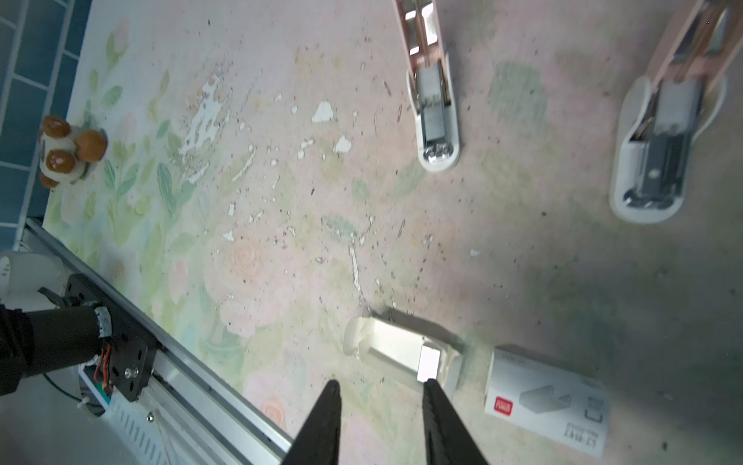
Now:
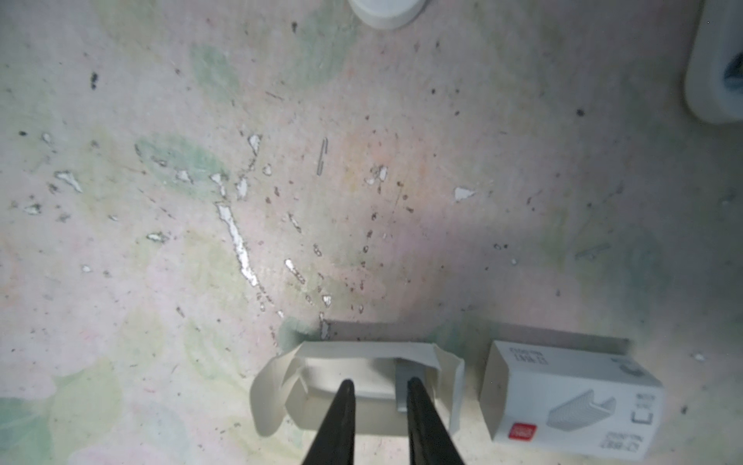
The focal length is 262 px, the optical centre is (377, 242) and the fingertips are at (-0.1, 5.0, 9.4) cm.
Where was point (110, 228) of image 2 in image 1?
[301, 253]
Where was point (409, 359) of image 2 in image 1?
[432, 343]
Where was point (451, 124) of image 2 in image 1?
[468, 216]
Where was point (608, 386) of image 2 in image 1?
[566, 386]
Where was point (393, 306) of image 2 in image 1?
[431, 314]
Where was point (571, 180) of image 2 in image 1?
[541, 251]
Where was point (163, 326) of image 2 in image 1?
[311, 306]
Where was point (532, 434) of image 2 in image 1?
[510, 410]
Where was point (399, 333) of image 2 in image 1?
[433, 331]
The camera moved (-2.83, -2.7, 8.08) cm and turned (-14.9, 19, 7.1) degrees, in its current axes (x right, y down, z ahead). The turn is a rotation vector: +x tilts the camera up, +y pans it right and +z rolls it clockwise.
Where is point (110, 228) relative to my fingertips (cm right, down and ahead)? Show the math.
Same point in image 1: (301, 253)
Lens distortion: small
With the camera's turn undone = (301, 253) rotated by (14.9, -19, -7.1) degrees = (187, 197)
Disparity in x = 187 - 110 = 77 px
Pixels from centre = 187 - 377 = -190 px
Depth = (focal length × move right - pixels from centre × move ahead) / disparity = (262 × (-2.83) - (-190) × 8.08) / 77 = (-741.46 - (-1535.2)) / 77 = 793.74 / 77 = 10.3 cm
Right of the camera = (x - centre x) × depth / focal length = (110 - 377) × 10.3 / 262 = -10.5 cm
Down from the camera = (y - centre y) × depth / focal length = (228 - 242) × 10.3 / 262 = -0.6 cm
From the fingertips = (right, down, depth) - fingertips = (-10.5, -0.6, 10.3) - (-0.1, 5.0, 9.4) = (-10.4, -5.6, 0.9) cm
Would the fingertips close on that exact spot? no
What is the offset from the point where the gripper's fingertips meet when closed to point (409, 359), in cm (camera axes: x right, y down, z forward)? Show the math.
Same point in image 1: (432, 343)
Lens distortion: small
With the camera's turn undone = (432, 343) rotated by (14.9, -19, -7.1) degrees = (350, 267)
Disparity in y = 267 - 359 = -92 px
Pixels from centre = 267 - 242 = 25 px
Depth = (focal length × move down - pixels from centre × move ahead) / disparity = (262 × (-2.7) - 25 × 8.08) / (-92) = (-707.4 - 202) / (-92) = -909.4 / (-92) = 9.9 cm
Right of the camera ≈ 1.2 cm
Down from the camera ≈ 4.1 cm
From the fingertips = (right, down, depth) - fingertips = (1.2, 4.1, 9.9) - (-0.1, 5.0, 9.4) = (1.3, -0.9, 0.5) cm
Would the fingertips close on that exact spot? maybe
